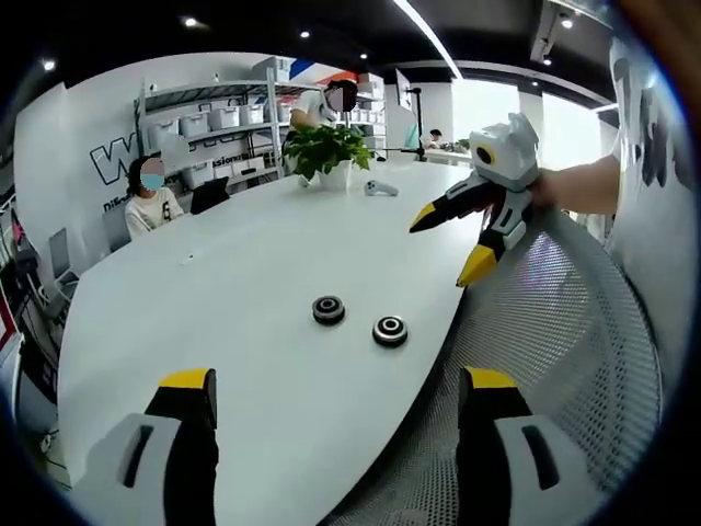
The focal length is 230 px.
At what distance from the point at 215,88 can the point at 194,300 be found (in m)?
2.555

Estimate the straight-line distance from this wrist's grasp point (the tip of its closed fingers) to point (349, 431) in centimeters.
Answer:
11.7

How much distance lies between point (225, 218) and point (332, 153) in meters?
0.472

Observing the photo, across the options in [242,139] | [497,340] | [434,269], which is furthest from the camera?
[242,139]

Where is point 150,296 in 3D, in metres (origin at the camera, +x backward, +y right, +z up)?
(-0.372, -0.434, -0.064)

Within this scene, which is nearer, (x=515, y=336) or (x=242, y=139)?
(x=515, y=336)

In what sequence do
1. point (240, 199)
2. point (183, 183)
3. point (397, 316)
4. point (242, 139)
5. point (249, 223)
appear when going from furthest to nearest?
1. point (242, 139)
2. point (183, 183)
3. point (240, 199)
4. point (249, 223)
5. point (397, 316)

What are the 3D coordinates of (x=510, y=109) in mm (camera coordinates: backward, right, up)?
(-3106, 3455, 3346)

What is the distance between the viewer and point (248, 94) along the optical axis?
216.1 centimetres

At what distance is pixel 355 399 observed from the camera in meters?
0.212

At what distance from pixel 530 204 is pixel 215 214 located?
996 millimetres

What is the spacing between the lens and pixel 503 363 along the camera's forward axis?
0.173 metres

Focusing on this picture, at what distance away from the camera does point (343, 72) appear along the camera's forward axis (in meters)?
3.333

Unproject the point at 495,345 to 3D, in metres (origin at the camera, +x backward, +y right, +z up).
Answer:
(-0.204, 0.160, -0.085)

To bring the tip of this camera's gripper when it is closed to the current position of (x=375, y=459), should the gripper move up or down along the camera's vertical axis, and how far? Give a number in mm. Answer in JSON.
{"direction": "down", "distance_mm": 114}

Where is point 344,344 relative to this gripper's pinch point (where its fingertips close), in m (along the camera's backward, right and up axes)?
(-0.159, -0.007, -0.037)

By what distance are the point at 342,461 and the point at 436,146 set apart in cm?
471.8

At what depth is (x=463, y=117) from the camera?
12.495ft

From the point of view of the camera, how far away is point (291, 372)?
0.242m

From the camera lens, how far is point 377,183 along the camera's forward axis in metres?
0.832

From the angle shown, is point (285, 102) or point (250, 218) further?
point (285, 102)

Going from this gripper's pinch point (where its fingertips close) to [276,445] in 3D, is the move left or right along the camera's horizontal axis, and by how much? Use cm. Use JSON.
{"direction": "left", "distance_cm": 7.1}

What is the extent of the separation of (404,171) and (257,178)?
6.961 feet

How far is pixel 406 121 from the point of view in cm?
425.2

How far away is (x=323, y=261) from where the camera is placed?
45.0cm

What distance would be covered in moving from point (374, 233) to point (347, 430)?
0.436 m

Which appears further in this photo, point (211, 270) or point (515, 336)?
point (211, 270)
